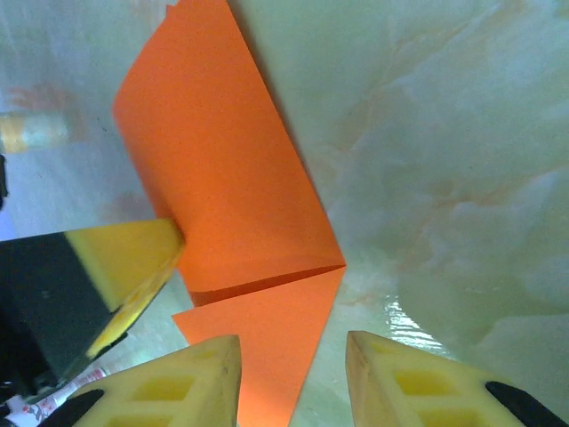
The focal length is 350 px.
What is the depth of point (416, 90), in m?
0.078
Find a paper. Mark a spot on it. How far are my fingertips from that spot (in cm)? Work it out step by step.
Where the fingertips would meet: pixel (293, 349), depth ≈ 9.3 cm
Paper: pixel (218, 164), depth ≈ 12.8 cm
Ahead = object depth - fingertip depth = 12.8 - 9.3 = 3.5 cm
Right of the fingertips ≈ -2.7 cm
Down from the fingertips ≈ -5.5 cm
Total distance = sqrt(ahead^2 + right^2 + down^2) = sqrt(3.5^2 + (-2.7)^2 + (-5.5)^2) = 7.1 cm
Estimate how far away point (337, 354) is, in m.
0.122
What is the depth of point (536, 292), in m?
0.073
